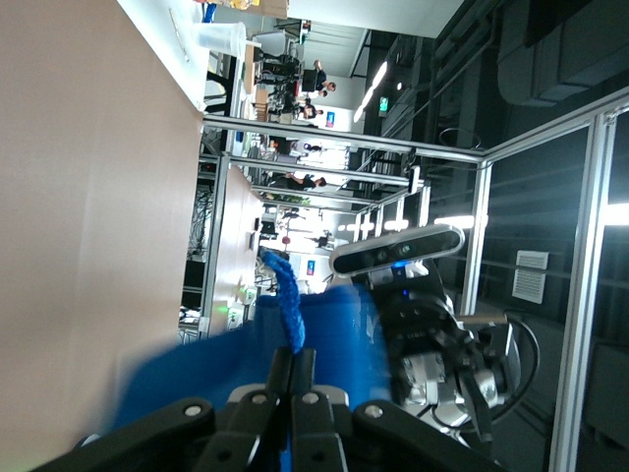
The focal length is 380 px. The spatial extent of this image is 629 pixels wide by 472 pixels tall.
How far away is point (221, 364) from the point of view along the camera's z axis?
18.2 centimetres

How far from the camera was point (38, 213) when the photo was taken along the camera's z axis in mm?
605

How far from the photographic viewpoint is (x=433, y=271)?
0.31 m

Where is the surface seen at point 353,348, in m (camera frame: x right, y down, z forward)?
(0.018, 0.054, 0.189)

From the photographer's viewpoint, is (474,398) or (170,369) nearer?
(170,369)

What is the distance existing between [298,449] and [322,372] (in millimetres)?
93

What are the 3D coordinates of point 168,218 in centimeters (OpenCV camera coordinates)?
(-48.9, -7.0, 124.8)

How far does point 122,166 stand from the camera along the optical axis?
87.7 centimetres

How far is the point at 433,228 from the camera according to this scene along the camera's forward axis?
0.971 ft

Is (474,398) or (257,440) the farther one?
(474,398)

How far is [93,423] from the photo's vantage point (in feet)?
2.87

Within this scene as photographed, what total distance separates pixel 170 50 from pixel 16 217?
73.5cm

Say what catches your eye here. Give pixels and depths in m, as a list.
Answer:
- towel (227, 364): 0.182 m

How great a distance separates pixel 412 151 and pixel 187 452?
1.46 m

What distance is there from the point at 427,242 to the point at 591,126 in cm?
94.0

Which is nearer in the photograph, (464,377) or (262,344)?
(262,344)

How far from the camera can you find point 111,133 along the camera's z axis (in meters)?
0.81

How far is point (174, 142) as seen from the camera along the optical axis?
121.6cm
